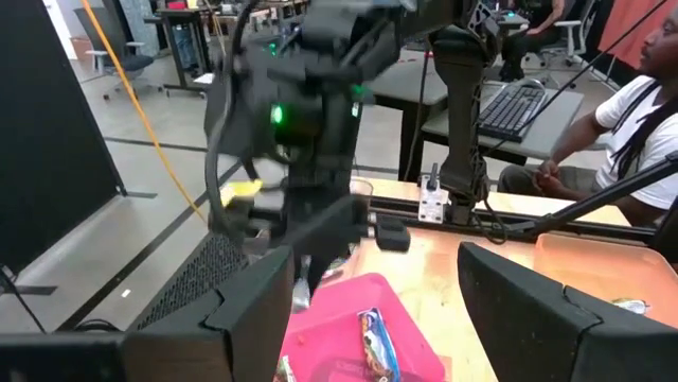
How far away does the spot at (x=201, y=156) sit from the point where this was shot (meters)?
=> 2.9 m
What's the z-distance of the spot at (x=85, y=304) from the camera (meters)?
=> 1.6 m
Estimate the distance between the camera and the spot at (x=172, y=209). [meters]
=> 2.3 m
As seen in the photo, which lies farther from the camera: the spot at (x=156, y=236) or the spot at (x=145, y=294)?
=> The spot at (x=156, y=236)
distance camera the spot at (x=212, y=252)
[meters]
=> 1.1 m
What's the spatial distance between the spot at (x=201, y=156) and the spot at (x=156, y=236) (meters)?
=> 1.0 m
